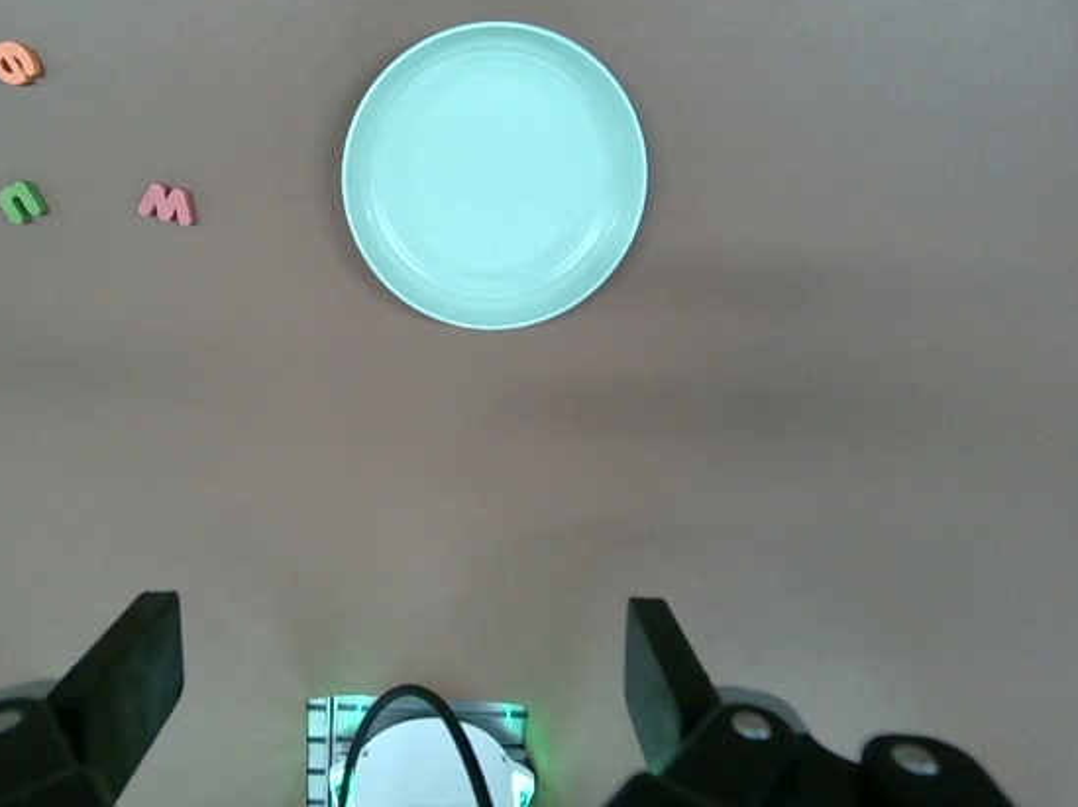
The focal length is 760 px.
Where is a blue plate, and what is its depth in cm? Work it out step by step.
Position in the image: (497, 158)
Opposite edges: (494, 22), (494, 328)
Span in the image = 328 - 22 = 306 px
True span ~ 19.8 cm
Depth = focal length * true span / span in the image = 760 * 19.8 / 306 = 49.2 cm
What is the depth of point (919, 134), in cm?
51.1
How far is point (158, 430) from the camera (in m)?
0.58
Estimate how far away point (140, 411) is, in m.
0.57
